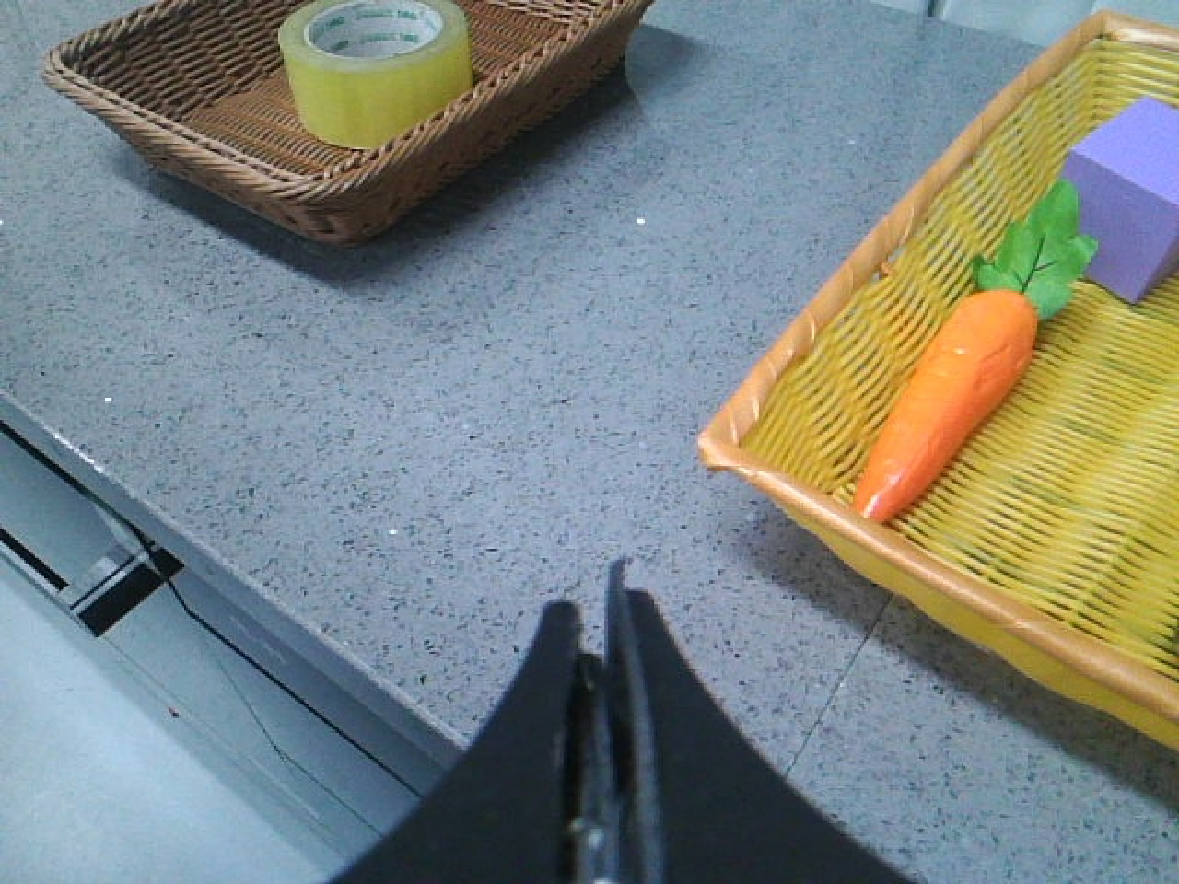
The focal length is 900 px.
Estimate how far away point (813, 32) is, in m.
0.670
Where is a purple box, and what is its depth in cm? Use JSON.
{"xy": [1124, 170], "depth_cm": 40.7}
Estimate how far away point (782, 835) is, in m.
0.065
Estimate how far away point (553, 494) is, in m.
0.382
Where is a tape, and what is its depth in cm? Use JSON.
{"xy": [374, 65], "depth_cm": 50.6}
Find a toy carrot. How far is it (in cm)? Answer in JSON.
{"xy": [977, 358], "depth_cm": 37.4}
